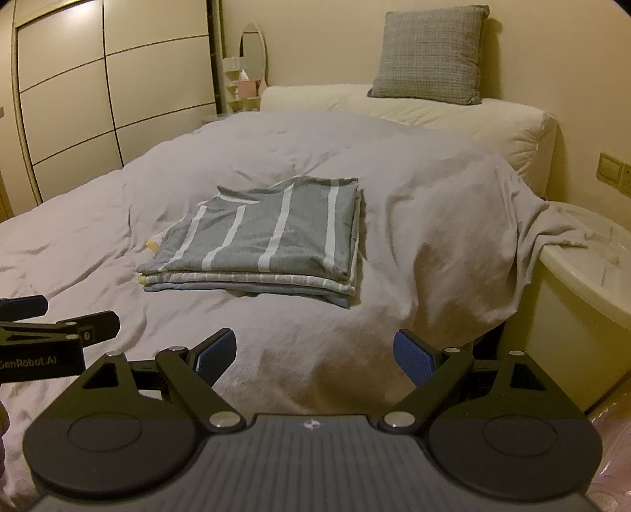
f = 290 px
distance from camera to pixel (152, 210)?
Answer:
About 0.584 m
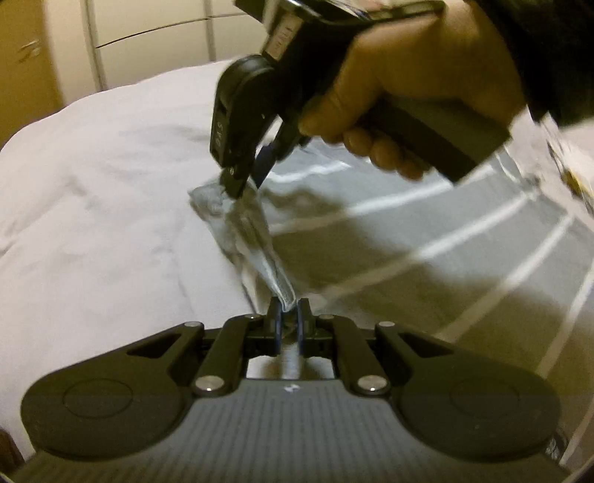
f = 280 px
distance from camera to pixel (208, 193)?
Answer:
About 0.274 m
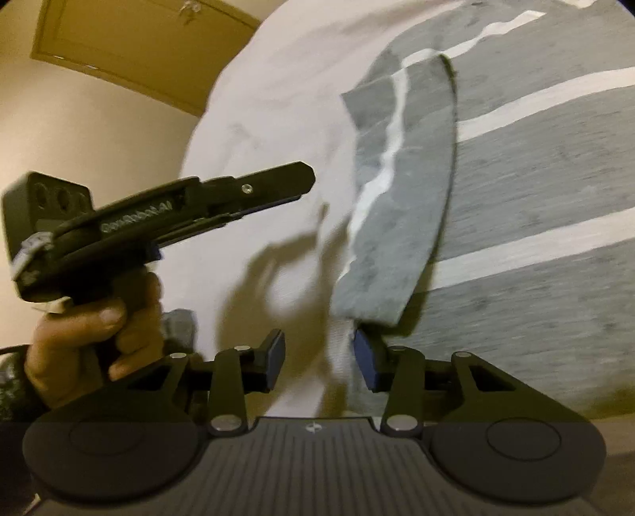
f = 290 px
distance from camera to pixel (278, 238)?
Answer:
About 0.232 m
